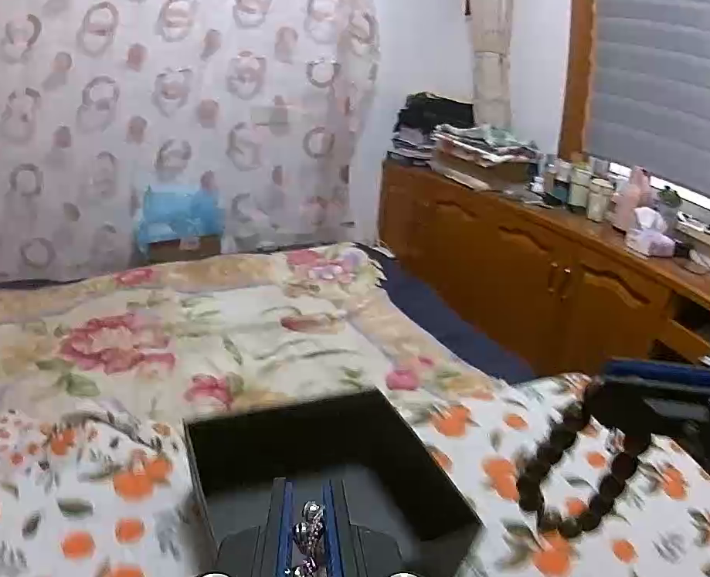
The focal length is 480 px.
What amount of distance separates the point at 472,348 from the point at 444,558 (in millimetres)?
919

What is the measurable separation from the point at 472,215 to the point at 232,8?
4.316ft

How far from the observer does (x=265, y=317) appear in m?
1.126

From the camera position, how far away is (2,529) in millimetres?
209

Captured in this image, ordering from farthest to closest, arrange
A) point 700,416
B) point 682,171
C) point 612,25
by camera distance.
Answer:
point 612,25 → point 682,171 → point 700,416

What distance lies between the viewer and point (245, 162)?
201.3cm

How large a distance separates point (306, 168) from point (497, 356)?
4.497 feet

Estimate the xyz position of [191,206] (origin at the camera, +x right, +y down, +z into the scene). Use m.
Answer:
(-0.681, -0.365, 1.920)

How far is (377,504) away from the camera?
28.0 cm

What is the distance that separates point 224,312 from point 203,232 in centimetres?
87.0

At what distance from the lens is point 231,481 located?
27.1 cm

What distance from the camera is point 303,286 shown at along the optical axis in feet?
4.367

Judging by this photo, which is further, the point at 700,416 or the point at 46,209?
the point at 46,209

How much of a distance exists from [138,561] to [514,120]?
2.261 meters

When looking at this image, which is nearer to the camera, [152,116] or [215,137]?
[152,116]

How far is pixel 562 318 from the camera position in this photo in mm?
1465

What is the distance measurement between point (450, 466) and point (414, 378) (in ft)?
2.037

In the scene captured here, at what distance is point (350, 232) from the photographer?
7.598ft

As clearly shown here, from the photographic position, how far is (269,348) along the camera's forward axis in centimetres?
99.4

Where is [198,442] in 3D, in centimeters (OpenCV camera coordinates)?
(-9.1, 8.9, 25.7)

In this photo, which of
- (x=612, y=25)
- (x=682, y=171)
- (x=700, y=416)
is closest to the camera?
(x=700, y=416)

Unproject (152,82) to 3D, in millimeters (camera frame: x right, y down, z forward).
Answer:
(-792, -885, 1706)

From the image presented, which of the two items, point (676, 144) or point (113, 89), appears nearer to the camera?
point (676, 144)
